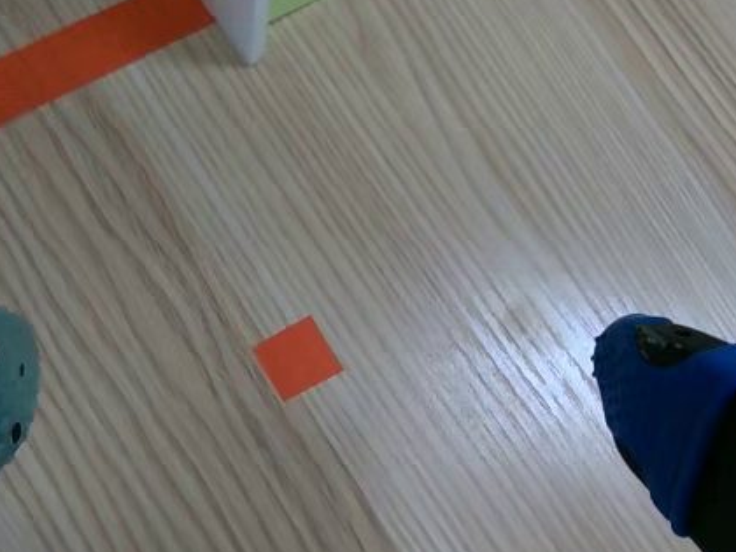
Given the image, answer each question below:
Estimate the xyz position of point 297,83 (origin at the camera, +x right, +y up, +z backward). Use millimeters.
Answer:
(-23, 62, -225)

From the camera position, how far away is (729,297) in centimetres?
23.0

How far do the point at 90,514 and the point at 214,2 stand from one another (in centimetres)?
15.6

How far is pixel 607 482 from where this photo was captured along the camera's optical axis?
208 millimetres

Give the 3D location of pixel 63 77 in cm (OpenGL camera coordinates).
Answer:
(-9.3, 6.0, -21.4)

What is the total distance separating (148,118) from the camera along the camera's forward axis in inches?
8.45

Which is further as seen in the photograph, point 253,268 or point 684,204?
point 684,204

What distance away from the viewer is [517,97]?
0.773 ft

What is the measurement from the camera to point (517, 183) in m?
0.228

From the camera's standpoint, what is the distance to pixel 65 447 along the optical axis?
0.619 feet

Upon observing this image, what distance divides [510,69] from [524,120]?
19 millimetres

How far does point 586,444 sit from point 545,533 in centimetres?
3.0

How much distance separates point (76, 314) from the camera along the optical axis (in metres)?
0.198

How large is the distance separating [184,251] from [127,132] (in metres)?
0.041

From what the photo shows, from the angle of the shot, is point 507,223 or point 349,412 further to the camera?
point 507,223

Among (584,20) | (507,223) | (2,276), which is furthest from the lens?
(584,20)

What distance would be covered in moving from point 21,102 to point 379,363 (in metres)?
0.133

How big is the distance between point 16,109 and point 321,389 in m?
0.124

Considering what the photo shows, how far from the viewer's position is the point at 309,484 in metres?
0.196

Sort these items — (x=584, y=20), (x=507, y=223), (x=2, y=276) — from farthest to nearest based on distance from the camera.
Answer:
(x=584, y=20), (x=507, y=223), (x=2, y=276)

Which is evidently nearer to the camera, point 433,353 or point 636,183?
point 433,353

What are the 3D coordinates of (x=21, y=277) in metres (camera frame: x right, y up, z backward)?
(-0.099, -0.001, -0.198)

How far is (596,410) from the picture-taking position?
21.4 centimetres
